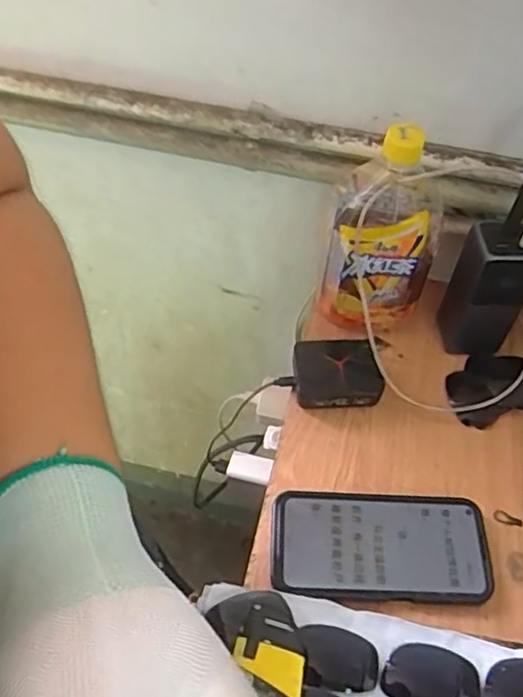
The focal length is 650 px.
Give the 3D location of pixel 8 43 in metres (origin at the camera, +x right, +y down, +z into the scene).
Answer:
(-0.223, -0.271, 0.588)

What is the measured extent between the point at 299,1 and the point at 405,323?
0.30 m

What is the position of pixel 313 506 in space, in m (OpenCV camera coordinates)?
(0.042, 0.125, 0.510)

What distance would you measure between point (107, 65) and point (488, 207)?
1.201ft

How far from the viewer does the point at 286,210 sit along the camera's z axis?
65.3 cm

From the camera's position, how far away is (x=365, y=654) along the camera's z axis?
1.256ft

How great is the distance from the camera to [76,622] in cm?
19.0

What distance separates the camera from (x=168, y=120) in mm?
594

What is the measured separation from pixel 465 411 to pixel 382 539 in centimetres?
15.7

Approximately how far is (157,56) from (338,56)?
156mm

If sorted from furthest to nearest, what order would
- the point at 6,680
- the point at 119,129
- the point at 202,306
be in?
the point at 202,306 → the point at 119,129 → the point at 6,680

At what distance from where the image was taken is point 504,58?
21.24 inches

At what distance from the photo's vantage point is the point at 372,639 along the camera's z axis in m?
0.37

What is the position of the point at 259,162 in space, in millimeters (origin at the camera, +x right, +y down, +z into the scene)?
(-1, -172, 605)

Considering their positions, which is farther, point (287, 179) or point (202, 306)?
point (202, 306)

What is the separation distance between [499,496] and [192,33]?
45.8 cm

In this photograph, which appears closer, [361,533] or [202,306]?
[361,533]

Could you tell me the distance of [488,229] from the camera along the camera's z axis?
0.55 metres

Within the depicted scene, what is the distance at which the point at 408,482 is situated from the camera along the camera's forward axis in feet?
1.74

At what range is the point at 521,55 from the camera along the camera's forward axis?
53.7 cm

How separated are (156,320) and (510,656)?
2.046ft

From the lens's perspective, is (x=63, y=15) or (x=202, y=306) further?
(x=202, y=306)

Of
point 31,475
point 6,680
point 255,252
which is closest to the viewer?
point 6,680
